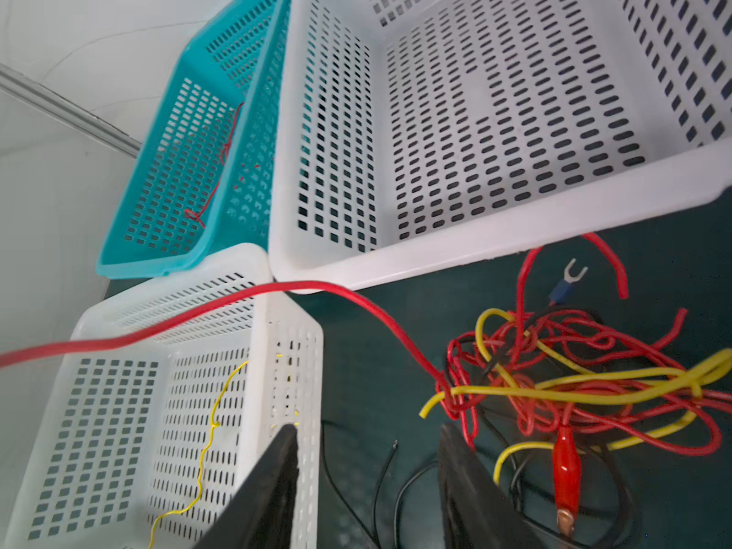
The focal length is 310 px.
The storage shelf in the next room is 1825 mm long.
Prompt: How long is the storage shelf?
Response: The storage shelf is 1825 mm long.

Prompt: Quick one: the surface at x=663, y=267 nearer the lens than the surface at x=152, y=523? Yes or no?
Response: Yes

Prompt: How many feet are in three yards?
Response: Nine feet

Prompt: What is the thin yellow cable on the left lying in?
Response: A white plastic basket

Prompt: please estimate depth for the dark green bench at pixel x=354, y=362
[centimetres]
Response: 26.8 centimeters

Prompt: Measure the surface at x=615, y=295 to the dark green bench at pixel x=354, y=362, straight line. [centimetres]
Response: 18.8 centimeters

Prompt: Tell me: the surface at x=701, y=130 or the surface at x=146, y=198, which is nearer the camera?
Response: The surface at x=701, y=130

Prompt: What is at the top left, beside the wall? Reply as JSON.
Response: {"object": "teal plastic basket"}

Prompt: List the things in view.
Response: Plastic baskets, red, yellow and black cables, a red clip, a fork terminal, gripper fingers, a dark table, a wall

